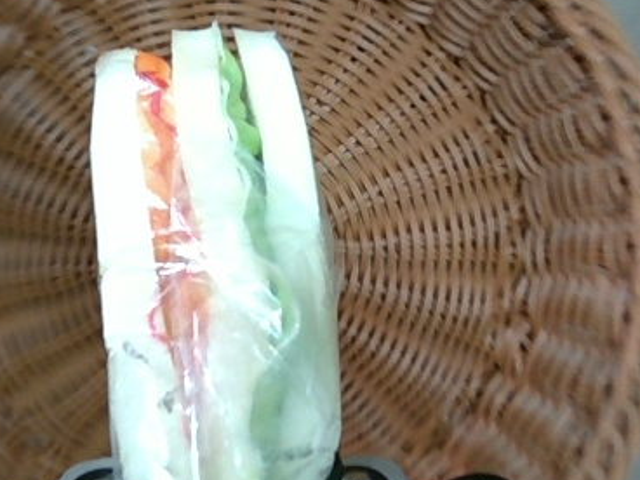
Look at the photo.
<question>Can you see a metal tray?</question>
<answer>no</answer>
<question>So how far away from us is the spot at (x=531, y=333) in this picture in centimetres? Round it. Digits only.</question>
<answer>26</answer>
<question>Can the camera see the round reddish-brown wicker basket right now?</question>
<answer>yes</answer>
